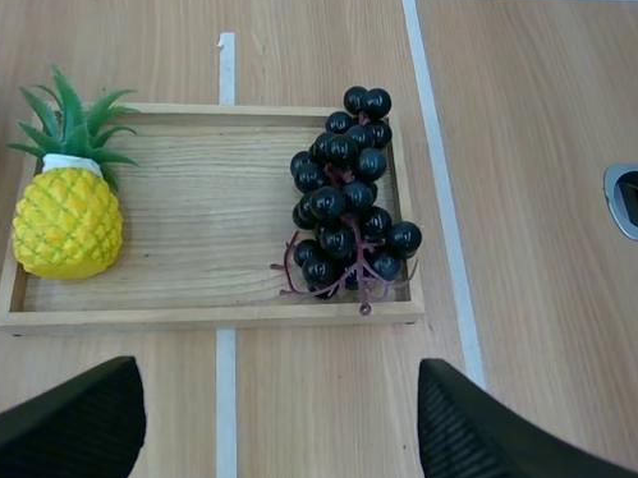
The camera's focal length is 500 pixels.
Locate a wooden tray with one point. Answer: x=206, y=303
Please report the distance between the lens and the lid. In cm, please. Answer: No lid in view
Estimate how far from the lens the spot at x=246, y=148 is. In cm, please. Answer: 37.2 centimeters
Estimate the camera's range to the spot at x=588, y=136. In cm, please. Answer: 41.6 centimeters
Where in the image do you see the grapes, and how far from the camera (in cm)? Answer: x=348, y=194, 30.2 centimeters
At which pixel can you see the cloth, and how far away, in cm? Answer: Cloth not found
